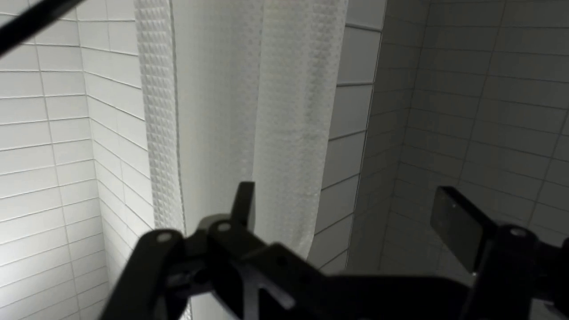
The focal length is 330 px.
[request] Determine whether the curtain near (222, 111) is positioned at a distance of less than 0.4 m from the camera. Write 1 for yes and 0 for no. Don't guess: give 'N/A' if it isn't shown.
[reply] 1
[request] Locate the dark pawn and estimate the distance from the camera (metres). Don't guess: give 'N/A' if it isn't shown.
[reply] N/A
[request] Work out how far the spot at pixel (55, 179) is from the camera's viewpoint. Use metres. Number only.
[reply] 1.075
[request] Tell which is farther away: the spot at pixel (85, 277) or the spot at pixel (164, 306).
[reply] spot at pixel (85, 277)
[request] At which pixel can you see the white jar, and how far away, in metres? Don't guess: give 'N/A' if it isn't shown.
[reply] N/A
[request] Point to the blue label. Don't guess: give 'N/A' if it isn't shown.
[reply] N/A
